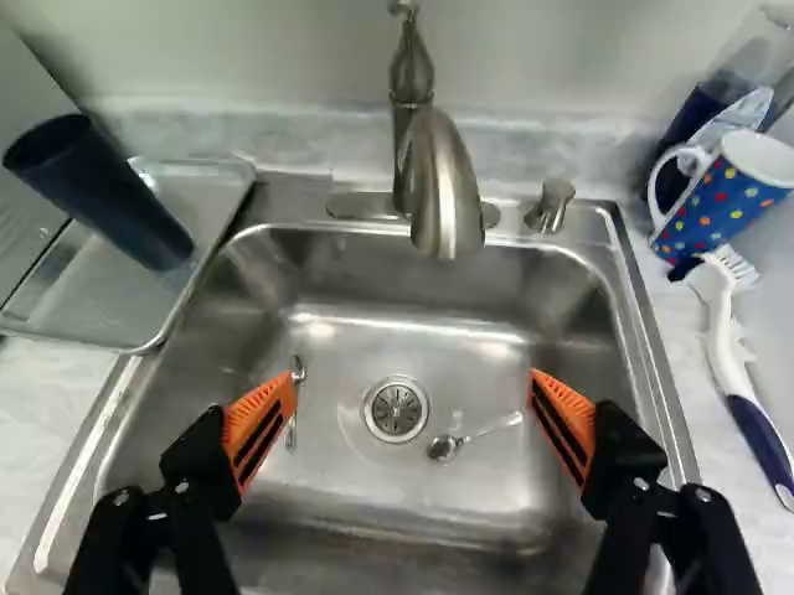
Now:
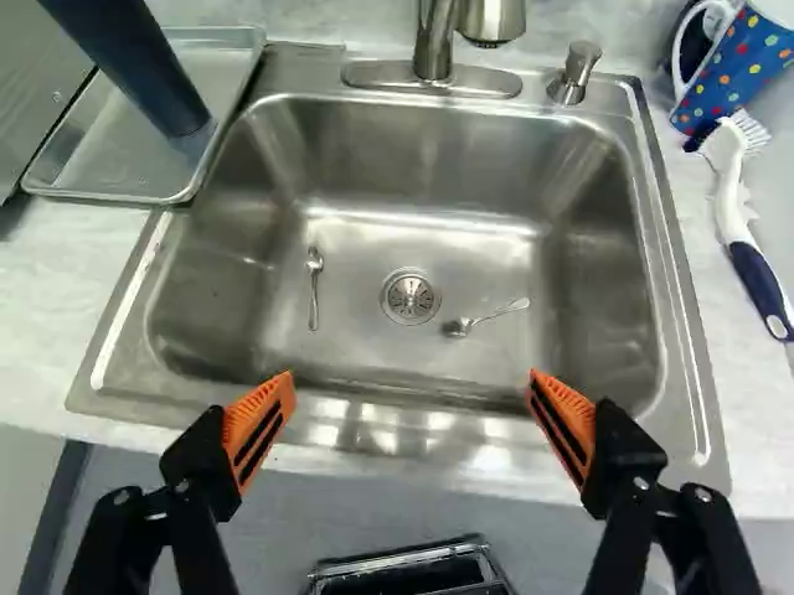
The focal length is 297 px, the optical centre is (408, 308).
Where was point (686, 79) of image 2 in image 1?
[664, 212]
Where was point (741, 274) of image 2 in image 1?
[743, 430]
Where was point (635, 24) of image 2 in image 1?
[609, 157]
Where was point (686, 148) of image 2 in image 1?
[670, 276]
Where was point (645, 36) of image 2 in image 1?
[619, 166]
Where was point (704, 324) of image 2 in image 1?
hidden
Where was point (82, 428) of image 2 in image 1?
out of view
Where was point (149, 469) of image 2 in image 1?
hidden
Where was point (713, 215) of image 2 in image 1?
[706, 356]
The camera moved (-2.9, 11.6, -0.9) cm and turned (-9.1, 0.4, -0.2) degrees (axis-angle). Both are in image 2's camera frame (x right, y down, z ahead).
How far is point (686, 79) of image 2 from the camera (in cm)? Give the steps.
Same point in image 1: (664, 212)
Lens distortion: too large to triangulate
Depth by eye ~ 37.9 cm
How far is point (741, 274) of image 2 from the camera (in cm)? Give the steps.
Same point in image 1: (743, 430)
Lens distortion: too large to triangulate
Depth by eye ~ 31.9 cm
